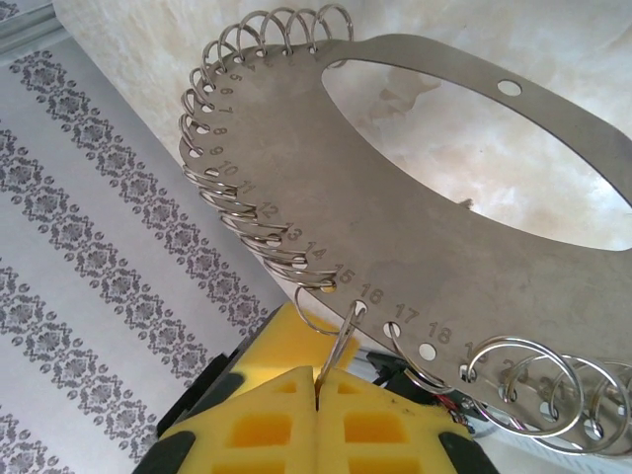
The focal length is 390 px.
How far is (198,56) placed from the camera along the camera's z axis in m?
0.384

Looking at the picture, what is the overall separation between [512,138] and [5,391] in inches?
29.59

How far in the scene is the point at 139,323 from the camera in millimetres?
677

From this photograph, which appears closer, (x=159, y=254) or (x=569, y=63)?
(x=569, y=63)

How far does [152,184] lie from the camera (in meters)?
0.712

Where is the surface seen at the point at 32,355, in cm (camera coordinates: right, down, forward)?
(-45.0, 18.2, 60.8)

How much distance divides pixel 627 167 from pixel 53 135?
0.777 meters

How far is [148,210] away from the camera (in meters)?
0.705

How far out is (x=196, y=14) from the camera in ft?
1.112

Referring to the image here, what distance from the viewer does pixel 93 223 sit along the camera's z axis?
26.25 inches

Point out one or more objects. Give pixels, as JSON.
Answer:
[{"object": "keyring", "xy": [353, 318]}]

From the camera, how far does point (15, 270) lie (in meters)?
0.614

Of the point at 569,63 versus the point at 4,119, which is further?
the point at 4,119

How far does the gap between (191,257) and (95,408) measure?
29.3 centimetres

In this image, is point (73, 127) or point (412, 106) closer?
point (412, 106)

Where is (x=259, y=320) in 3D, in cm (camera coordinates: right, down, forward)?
(-11.2, 15.6, 76.3)

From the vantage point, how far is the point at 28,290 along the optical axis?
2.023ft

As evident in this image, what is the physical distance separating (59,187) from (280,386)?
724 millimetres
